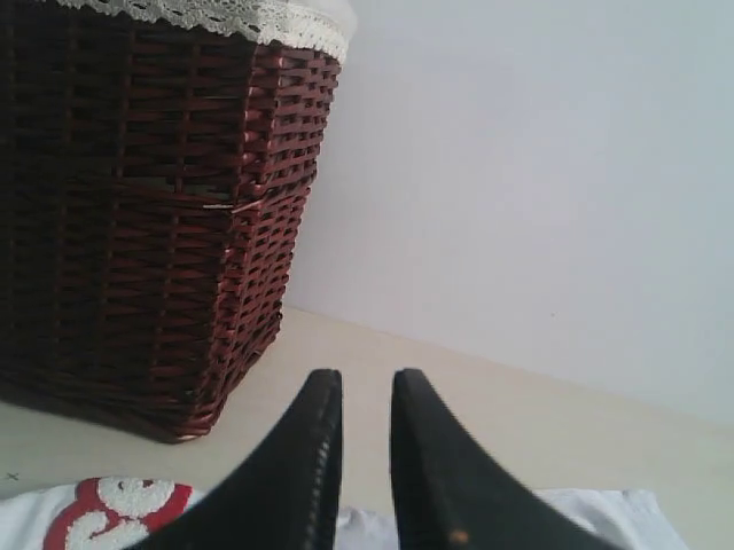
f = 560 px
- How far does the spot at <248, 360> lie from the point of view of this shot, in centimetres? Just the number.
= 54.0
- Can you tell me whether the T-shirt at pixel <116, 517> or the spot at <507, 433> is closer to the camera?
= T-shirt at pixel <116, 517>
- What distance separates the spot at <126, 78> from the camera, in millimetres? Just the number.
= 342
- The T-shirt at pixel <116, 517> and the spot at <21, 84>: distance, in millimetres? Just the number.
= 267
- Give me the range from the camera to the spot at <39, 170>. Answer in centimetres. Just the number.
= 36.9
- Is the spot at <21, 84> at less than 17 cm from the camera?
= no
